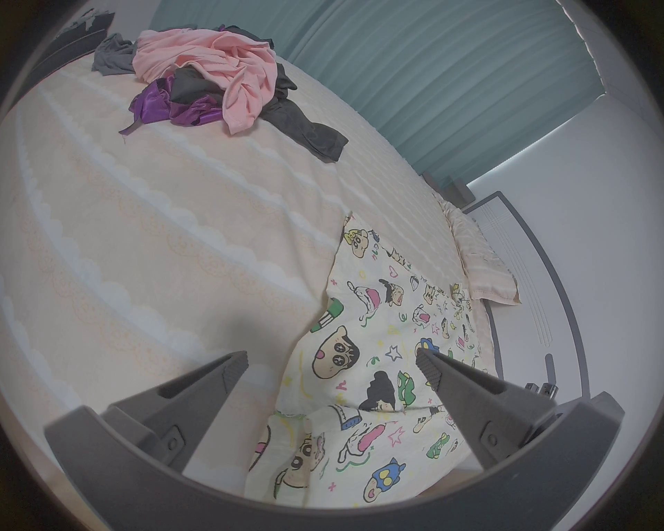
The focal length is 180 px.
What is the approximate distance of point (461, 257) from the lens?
0.723m

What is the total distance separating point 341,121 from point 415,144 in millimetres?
1028

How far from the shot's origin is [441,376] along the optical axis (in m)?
0.064

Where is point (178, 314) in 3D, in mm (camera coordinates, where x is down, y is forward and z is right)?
(32, 92, -99)

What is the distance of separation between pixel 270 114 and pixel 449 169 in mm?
1660

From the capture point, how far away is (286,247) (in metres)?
0.167

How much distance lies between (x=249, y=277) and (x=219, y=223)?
0.054 metres

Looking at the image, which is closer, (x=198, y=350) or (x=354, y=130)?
(x=198, y=350)

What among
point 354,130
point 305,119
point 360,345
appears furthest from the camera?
point 354,130

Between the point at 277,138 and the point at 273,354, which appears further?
the point at 277,138

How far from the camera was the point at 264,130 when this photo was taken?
0.227m

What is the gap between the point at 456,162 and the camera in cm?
121.1

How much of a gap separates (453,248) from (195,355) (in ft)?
2.941

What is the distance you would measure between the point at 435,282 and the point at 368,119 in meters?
1.313

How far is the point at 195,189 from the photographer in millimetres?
130

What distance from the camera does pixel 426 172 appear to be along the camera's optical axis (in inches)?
53.38

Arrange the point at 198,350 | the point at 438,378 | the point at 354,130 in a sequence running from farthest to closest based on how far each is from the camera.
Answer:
the point at 354,130 > the point at 198,350 > the point at 438,378

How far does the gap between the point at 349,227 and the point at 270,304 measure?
0.482 ft

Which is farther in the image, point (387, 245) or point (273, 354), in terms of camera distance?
point (387, 245)

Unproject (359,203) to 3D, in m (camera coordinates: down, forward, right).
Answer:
(-0.109, 0.301, 0.050)

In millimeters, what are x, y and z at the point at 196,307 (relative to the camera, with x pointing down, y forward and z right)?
(28, 102, -91)

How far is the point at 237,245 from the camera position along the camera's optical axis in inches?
5.45

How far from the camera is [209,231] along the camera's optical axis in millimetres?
128
